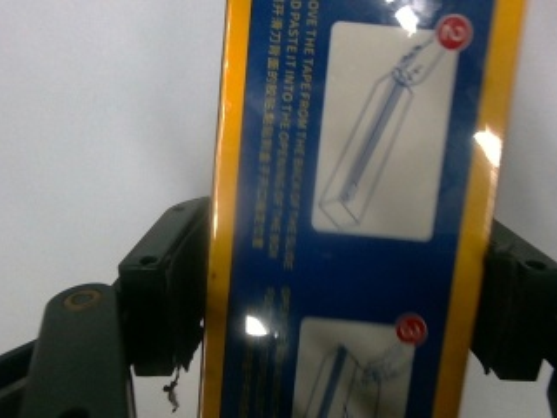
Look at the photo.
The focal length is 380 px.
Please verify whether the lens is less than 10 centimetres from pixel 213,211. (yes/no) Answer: yes
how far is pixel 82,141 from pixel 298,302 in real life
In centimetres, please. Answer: 9.8 centimetres
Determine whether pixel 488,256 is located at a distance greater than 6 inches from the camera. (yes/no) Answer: no
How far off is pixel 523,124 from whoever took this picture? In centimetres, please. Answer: 12.1 centimetres
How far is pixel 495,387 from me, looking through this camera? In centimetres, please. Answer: 13.5 centimetres
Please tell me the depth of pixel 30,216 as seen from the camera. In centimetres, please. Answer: 12.9 centimetres
